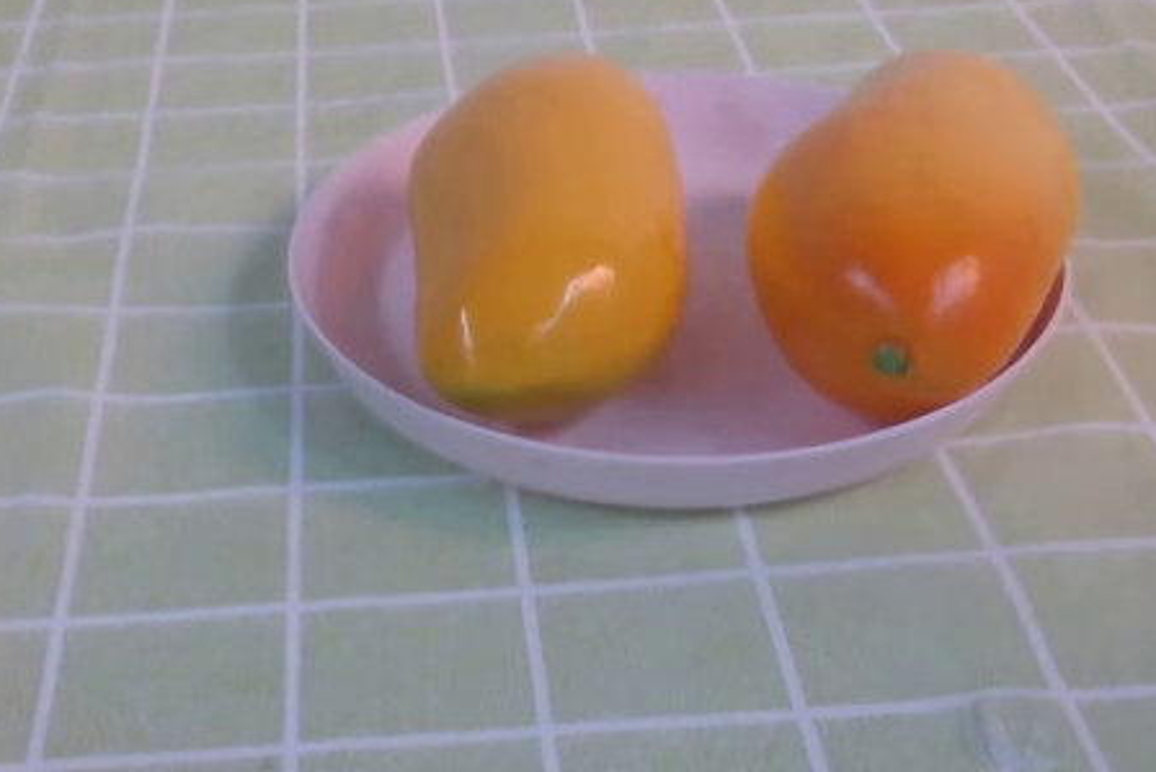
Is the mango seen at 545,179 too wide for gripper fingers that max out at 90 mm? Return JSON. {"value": false}
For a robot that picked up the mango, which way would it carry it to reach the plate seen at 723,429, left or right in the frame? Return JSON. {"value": "right"}
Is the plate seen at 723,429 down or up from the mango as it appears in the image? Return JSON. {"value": "down"}
